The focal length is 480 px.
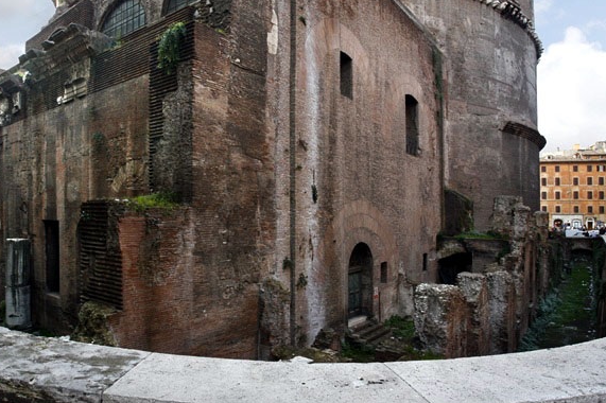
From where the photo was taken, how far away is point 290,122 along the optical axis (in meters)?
8.09

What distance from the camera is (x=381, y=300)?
11.3 metres

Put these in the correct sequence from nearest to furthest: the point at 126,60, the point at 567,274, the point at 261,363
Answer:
the point at 261,363 → the point at 126,60 → the point at 567,274

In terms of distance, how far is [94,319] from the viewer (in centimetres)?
530

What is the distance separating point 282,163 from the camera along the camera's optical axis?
7.93 meters

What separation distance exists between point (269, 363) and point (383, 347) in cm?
556

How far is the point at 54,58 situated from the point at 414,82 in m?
9.08

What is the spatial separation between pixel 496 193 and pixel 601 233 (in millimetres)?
19708

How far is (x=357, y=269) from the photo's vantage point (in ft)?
35.3

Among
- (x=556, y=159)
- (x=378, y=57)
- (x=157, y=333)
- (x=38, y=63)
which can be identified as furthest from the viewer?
(x=556, y=159)

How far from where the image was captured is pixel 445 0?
1732 centimetres

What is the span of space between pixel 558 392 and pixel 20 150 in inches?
444

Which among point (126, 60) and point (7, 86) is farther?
point (7, 86)

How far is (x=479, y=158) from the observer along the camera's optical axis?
17467 mm

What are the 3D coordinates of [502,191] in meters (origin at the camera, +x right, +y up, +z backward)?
(7.18, 0.36, -18.21)

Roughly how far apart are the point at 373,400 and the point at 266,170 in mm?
5627

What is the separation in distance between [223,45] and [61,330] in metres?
6.34

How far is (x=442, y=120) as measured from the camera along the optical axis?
1558 centimetres

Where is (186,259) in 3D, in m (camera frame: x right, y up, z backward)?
(-1.54, -0.76, -6.19)

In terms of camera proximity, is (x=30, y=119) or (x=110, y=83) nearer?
(x=110, y=83)

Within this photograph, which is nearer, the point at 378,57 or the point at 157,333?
the point at 157,333

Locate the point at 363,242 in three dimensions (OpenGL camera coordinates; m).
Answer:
(1.29, -0.89, -10.56)

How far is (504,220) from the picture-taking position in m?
14.0
